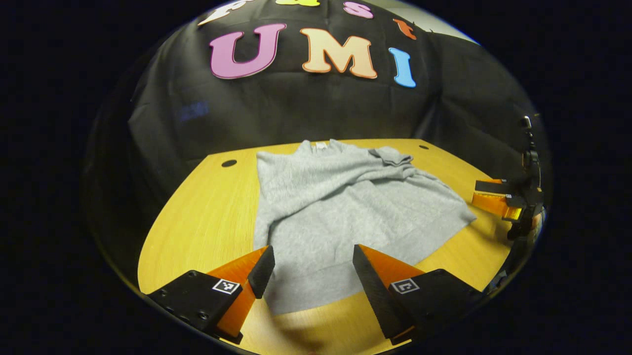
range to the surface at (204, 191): 32.3 centimetres
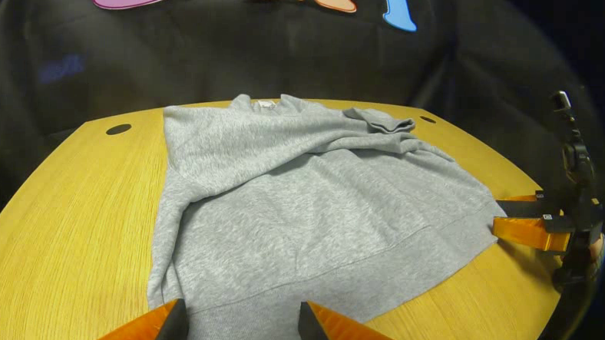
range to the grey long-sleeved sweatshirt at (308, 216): 20.4 centimetres
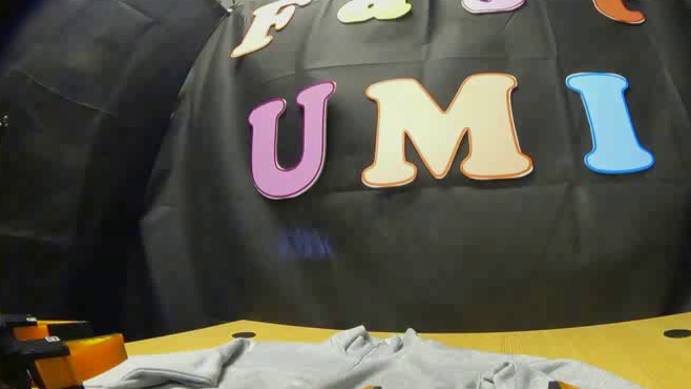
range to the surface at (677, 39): 52.1 centimetres
